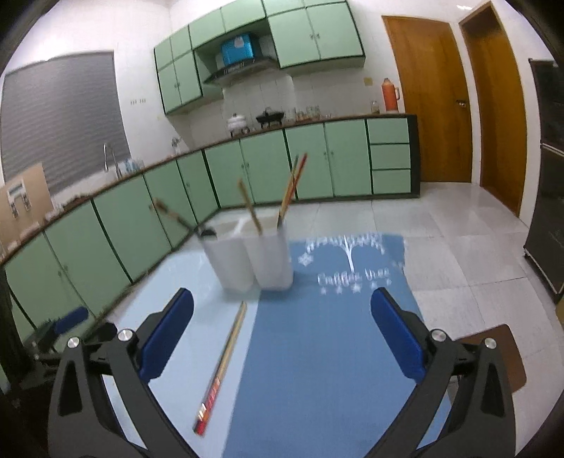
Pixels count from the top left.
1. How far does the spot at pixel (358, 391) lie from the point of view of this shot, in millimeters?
186 millimeters
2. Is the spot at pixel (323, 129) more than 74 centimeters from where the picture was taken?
yep
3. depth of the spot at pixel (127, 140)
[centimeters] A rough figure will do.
166 centimeters
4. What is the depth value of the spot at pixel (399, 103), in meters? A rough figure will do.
1.72 meters
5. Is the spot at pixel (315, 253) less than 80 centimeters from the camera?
yep
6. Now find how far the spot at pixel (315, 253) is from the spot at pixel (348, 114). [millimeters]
2100 millimeters
